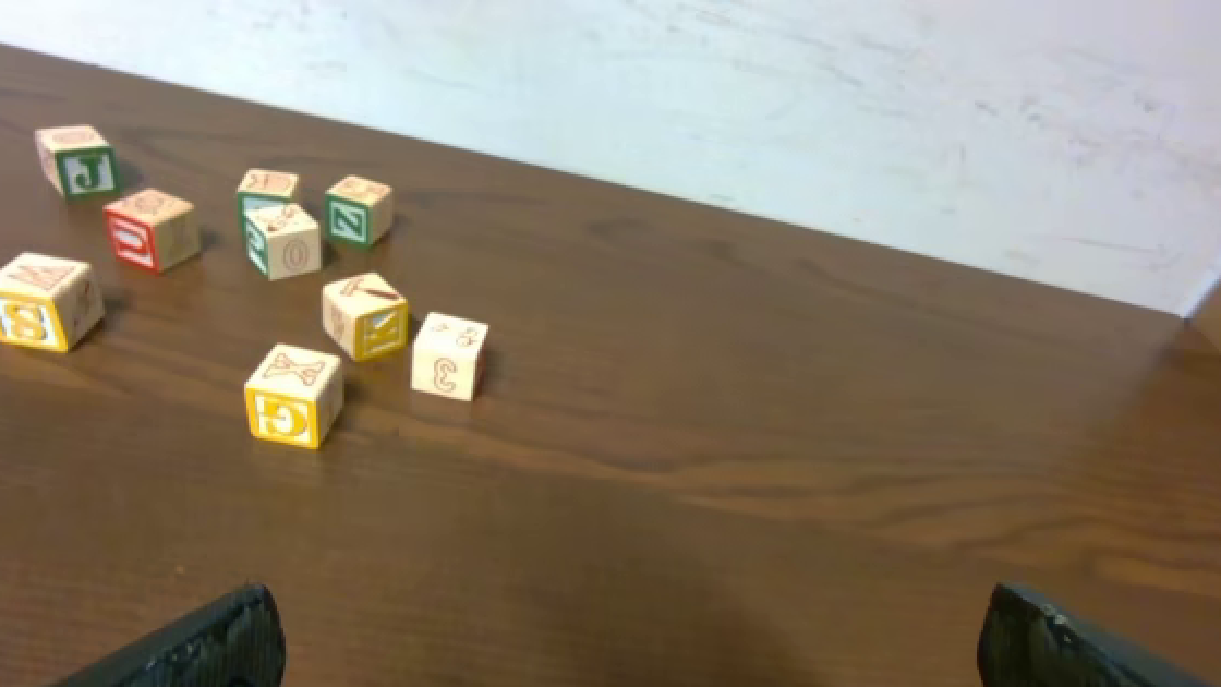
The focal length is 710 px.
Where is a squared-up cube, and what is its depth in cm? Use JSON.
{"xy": [293, 391], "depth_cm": 29.1}
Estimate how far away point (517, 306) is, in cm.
42.4
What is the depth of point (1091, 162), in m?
0.568
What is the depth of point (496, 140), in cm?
57.5
